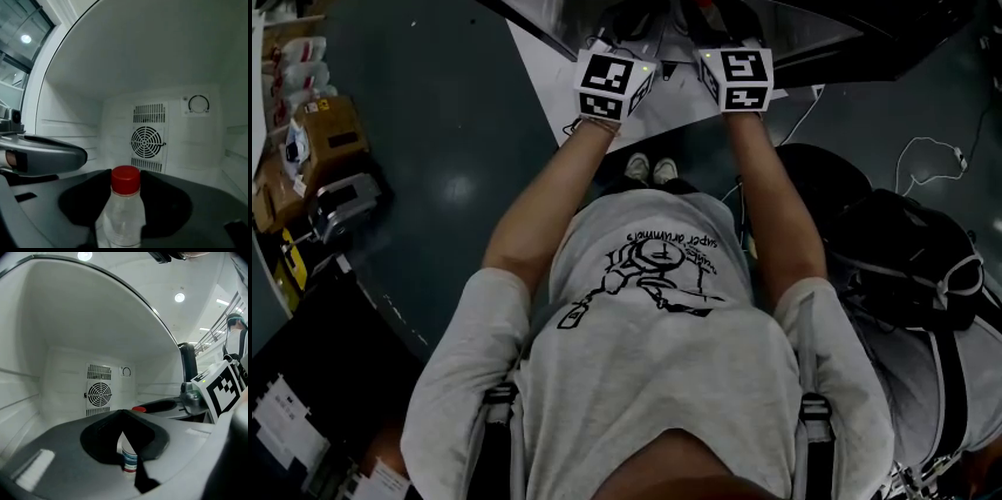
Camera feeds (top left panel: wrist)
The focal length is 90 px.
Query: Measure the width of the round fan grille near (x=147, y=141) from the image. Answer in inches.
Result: I'd estimate 3.2 in.
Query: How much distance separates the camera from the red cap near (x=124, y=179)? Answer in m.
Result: Depth: 0.081 m.
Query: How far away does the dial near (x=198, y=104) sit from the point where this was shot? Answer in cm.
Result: It's 16.3 cm away.
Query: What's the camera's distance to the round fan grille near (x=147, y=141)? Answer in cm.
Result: It's roughly 21.5 cm from the lens.
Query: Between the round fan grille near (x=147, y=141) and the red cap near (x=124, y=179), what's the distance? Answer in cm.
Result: Around 14.5 cm, point to point.
